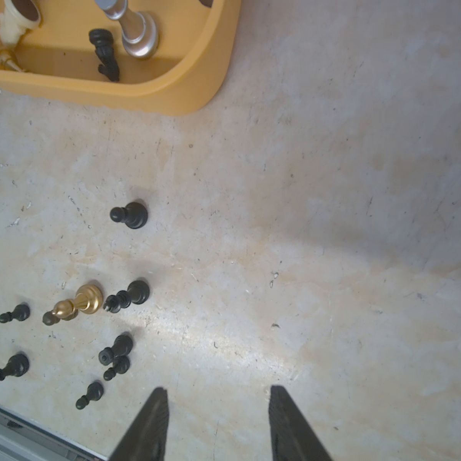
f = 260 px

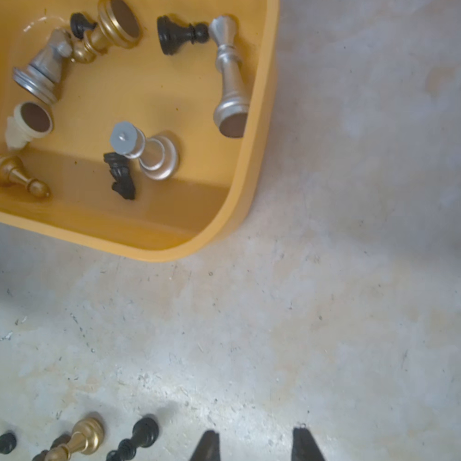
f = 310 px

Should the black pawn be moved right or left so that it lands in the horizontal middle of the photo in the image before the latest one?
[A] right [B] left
A
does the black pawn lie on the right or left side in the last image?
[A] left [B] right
A
